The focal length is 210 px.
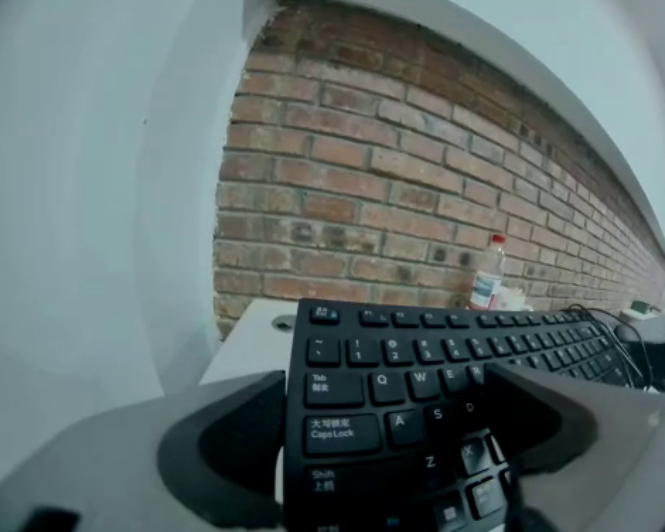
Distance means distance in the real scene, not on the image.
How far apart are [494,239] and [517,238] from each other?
173mm

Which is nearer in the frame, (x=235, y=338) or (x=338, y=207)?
(x=235, y=338)

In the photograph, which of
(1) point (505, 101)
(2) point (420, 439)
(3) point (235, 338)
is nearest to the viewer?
(2) point (420, 439)

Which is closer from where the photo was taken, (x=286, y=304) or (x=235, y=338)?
(x=235, y=338)

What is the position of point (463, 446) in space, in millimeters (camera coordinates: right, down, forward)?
(53, 81, 65)

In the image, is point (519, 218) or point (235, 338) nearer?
point (235, 338)

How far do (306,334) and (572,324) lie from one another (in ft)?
0.689

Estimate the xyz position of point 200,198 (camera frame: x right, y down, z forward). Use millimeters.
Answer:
(-245, -121, 371)

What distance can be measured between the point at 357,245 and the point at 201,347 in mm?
394

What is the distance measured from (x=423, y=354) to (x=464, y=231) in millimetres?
473

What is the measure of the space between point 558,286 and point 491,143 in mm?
603

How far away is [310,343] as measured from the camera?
0.332ft

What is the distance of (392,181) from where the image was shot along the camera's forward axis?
16.71 inches

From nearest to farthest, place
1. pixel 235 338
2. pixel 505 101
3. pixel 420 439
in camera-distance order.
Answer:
pixel 420 439, pixel 235 338, pixel 505 101

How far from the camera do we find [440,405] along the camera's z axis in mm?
80

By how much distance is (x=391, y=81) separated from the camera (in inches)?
14.64

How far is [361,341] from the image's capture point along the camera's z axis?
0.101m

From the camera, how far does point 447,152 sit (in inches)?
16.23

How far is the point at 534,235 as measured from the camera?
0.469 metres

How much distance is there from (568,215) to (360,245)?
0.766m

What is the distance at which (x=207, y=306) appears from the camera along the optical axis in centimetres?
43.9

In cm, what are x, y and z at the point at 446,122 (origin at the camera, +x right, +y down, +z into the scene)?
(24.7, -34.1, 39.5)

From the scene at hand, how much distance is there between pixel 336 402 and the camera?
0.269 feet
